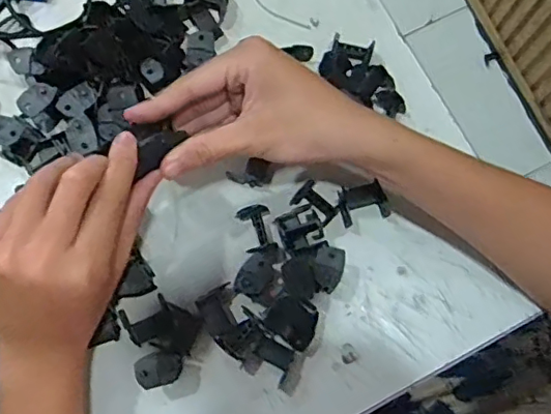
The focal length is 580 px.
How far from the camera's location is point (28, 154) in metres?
0.43

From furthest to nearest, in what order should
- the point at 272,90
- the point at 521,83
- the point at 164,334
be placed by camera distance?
the point at 521,83 > the point at 164,334 > the point at 272,90

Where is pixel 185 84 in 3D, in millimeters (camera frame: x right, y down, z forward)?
(-54, -74, 351)

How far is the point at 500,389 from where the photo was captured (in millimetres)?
623

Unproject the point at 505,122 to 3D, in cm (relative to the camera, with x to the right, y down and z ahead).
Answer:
(54.9, -20.1, 138.3)

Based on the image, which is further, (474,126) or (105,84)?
(474,126)

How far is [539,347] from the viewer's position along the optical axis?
644 mm

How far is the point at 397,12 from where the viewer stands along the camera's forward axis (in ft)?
4.73

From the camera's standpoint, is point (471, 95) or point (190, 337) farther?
point (471, 95)

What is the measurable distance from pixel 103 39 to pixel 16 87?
89mm

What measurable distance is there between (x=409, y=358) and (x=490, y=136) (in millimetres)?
1111

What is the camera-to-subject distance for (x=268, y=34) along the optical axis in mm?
470

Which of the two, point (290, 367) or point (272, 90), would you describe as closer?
point (272, 90)

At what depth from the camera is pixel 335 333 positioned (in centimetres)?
41.4

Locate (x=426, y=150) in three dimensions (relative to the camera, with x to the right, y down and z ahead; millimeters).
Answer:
(92, -35, 356)

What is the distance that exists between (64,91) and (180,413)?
244 mm

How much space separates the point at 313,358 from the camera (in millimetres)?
409

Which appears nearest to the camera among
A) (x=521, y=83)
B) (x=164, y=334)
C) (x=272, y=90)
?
(x=272, y=90)

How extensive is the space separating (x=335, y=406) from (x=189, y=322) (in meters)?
0.12

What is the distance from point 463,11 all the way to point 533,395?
105.0cm

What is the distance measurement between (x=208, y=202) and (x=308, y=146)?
11.6 cm

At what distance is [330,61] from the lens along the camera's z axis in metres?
0.44

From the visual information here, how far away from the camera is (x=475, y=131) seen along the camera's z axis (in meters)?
1.43
